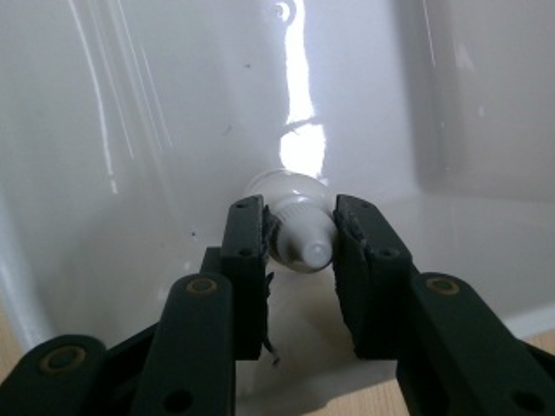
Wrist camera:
Operator: How far back from the lens is the spot at pixel (460,91) in cm?
Robot: 20.1 centimeters
Operator: Let me check the distance from the spot at pixel (290,250) to the spot at pixel (70,56). Answer in cm.
Robot: 15.1 centimeters
Operator: I need to know which of the spot at pixel (229,103) and the spot at pixel (550,344) is farther from the camera.
Robot: the spot at pixel (550,344)
Operator: For the spot at pixel (290,250) and the spot at pixel (319,106), whose distance to the camera is larger?
Robot: the spot at pixel (319,106)
Operator: Find the depth of the spot at pixel (70,56). Answer in cm.
Robot: 17.4 centimeters
Operator: Determine whether the spot at pixel (84,84) is positioned at a distance of less than 8 centimeters from the camera. Answer yes or no.
Robot: no
Operator: What is the true 3D distance from the spot at pixel (319,106) to the spot at pixel (229,103) in cm?
Robot: 4.7 centimeters
